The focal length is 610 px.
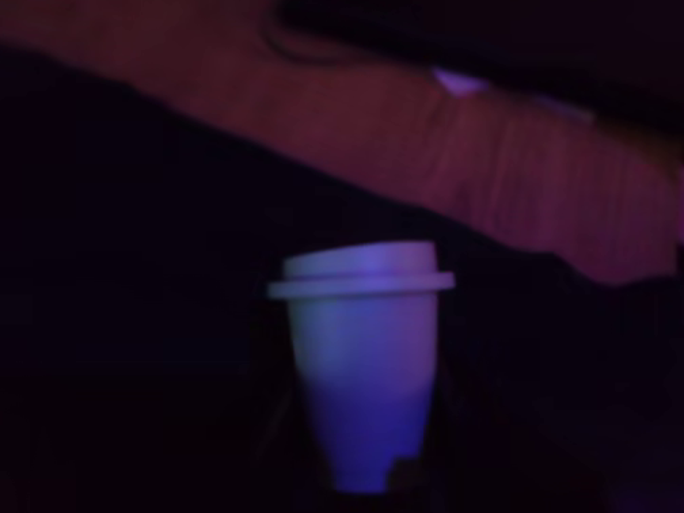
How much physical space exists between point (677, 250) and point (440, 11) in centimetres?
14.8

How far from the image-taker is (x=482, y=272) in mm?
211

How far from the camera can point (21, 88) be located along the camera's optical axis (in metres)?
0.224

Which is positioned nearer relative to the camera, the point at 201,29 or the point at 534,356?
the point at 534,356

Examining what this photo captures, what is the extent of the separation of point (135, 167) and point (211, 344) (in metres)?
0.074

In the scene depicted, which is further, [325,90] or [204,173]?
[325,90]

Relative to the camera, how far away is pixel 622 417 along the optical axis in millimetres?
180

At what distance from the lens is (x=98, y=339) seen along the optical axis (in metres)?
0.176

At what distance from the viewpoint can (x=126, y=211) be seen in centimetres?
20.3

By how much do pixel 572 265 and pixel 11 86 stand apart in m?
0.218

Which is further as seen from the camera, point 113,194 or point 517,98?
point 517,98

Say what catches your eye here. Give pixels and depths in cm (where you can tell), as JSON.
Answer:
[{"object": "pale white-lavender coffee capsule", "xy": [360, 358]}, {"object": "bare wooden strip", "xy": [512, 175], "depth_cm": 25.4}]

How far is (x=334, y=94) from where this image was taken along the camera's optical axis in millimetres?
265

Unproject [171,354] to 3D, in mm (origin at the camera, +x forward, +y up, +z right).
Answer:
(177, -28, -49)

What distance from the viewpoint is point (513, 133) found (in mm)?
271

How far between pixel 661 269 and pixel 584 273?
1.35 inches

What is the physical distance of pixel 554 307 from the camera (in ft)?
0.670

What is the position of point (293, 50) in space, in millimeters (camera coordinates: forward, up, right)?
(278, 94, -22)
